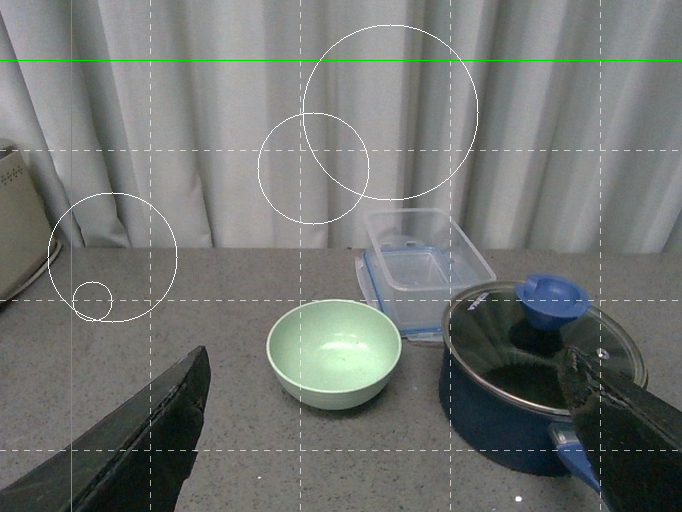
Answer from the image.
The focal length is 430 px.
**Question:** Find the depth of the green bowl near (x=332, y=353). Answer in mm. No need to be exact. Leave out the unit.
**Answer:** 485

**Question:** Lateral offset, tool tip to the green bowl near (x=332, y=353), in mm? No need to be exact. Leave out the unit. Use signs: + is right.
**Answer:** -19

